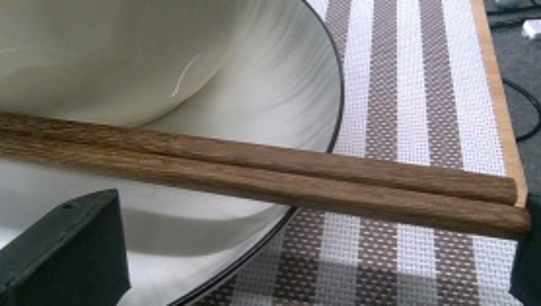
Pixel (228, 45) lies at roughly 136 mm from the camera.
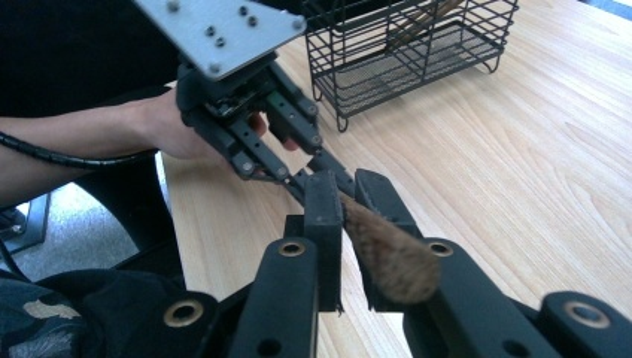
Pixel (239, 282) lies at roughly 260 mm from the camera.
